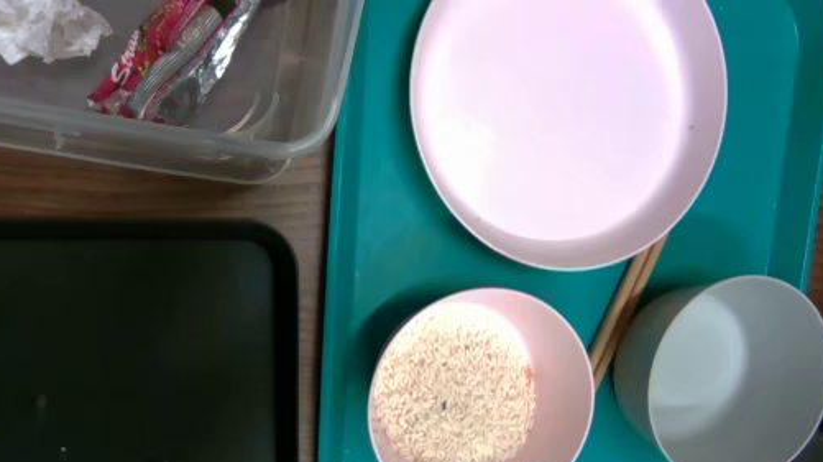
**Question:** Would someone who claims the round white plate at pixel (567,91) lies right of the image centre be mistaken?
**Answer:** no

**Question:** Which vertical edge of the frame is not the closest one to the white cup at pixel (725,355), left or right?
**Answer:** left

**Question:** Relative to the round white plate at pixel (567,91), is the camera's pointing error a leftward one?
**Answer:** yes

